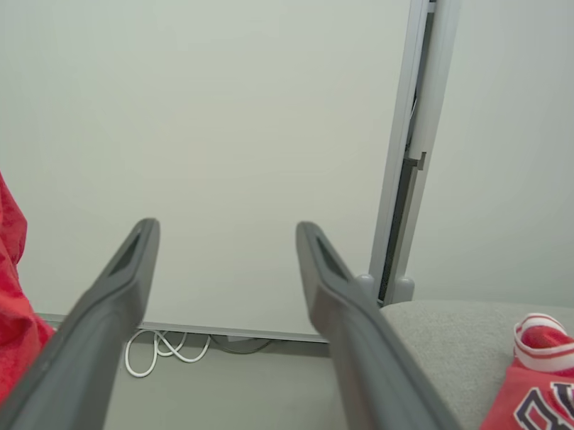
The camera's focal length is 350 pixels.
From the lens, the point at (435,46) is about 62.0cm away.
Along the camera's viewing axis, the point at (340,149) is 67.0cm out.
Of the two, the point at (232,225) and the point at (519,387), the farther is the point at (232,225).
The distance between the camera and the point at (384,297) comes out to 80.0cm.
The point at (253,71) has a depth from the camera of 61.2cm.
